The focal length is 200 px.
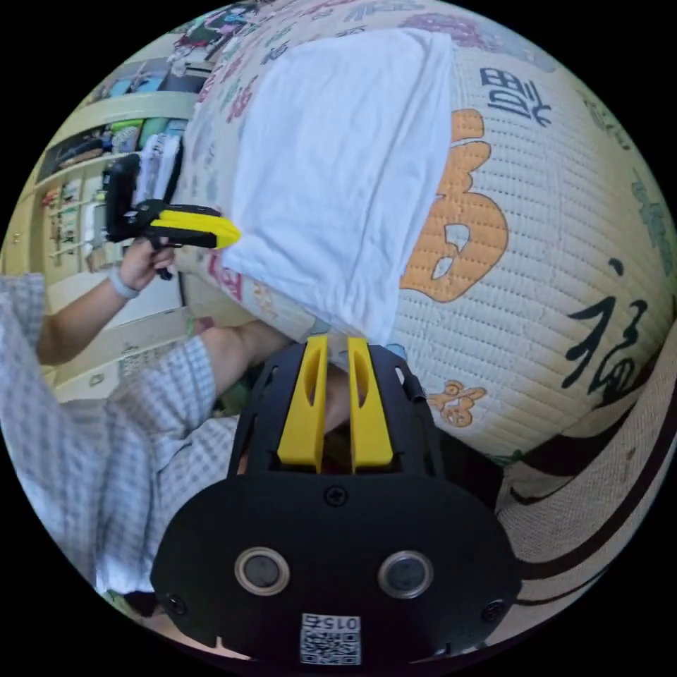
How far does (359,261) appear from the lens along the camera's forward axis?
0.503 feet

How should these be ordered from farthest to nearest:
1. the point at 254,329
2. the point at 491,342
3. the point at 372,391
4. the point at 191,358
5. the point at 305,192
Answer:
1. the point at 254,329
2. the point at 191,358
3. the point at 305,192
4. the point at 491,342
5. the point at 372,391

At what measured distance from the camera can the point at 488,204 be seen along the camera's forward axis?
8.4 cm

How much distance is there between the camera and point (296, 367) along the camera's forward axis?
0.310ft

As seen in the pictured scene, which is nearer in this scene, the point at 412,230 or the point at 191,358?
the point at 412,230

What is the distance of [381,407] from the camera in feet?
0.246

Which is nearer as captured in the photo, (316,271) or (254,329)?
(316,271)

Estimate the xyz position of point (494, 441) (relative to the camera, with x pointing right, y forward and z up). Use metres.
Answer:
(0.144, 0.131, -0.089)

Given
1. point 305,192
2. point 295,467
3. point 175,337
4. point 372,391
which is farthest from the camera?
point 175,337

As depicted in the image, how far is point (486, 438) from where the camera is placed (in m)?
0.136

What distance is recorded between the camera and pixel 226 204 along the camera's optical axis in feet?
0.851

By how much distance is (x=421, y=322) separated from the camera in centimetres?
14.0

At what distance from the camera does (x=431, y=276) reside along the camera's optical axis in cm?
12.5

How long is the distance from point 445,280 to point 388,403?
9.8cm

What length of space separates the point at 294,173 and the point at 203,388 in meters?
0.378

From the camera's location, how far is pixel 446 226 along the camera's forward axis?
0.351 ft

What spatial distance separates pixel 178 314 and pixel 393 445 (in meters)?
2.887

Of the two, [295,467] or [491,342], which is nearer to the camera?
[295,467]

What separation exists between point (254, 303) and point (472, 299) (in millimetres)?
274

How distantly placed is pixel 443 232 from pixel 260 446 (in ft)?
0.514

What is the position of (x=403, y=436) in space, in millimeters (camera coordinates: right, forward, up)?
(24, 64, -33)

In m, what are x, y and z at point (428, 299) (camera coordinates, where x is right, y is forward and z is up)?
(0.067, 0.132, 0.032)

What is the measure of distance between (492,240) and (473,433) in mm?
158
